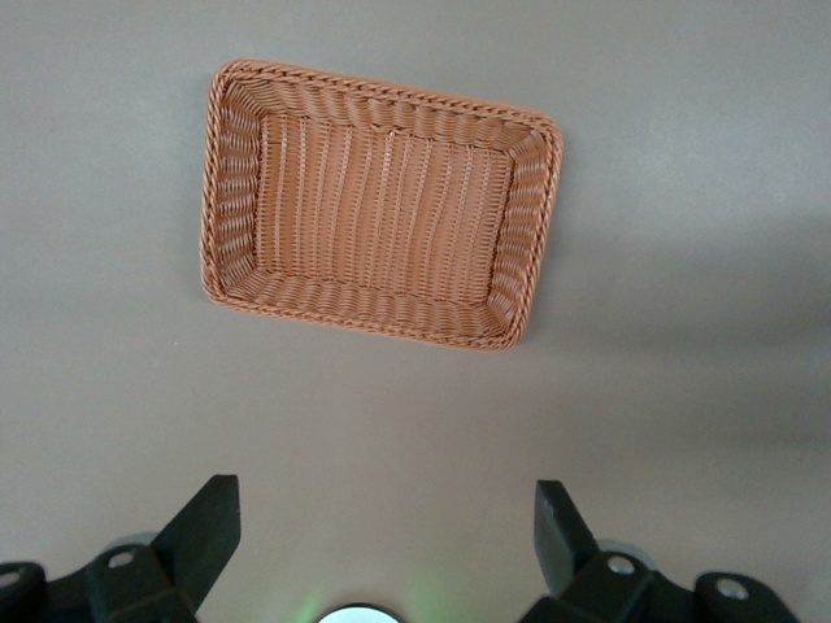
How long is the brown basket from one end to the other? 34.5 centimeters
What's the brown basket's width? 24.2 centimeters
